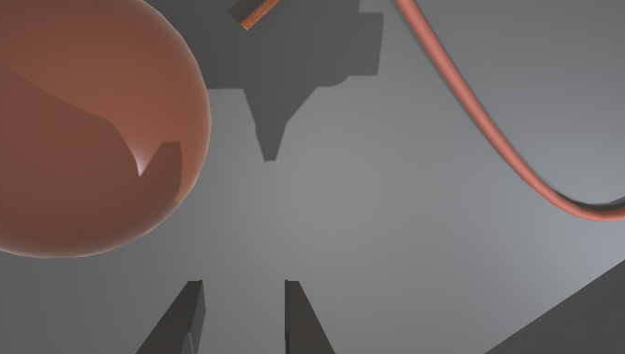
true distance the ball at (x=47, y=112) to the bolt at (x=271, y=2) - 7.1 cm
d(the point at (x=35, y=98), the point at (x=226, y=291)) - 12.6 cm
the point at (x=471, y=11) distance from the point at (x=317, y=243) - 9.7 cm
the bolt at (x=271, y=2) z distance from camera - 11.6 cm
depth at the ball at (x=47, y=112) - 6.7 cm
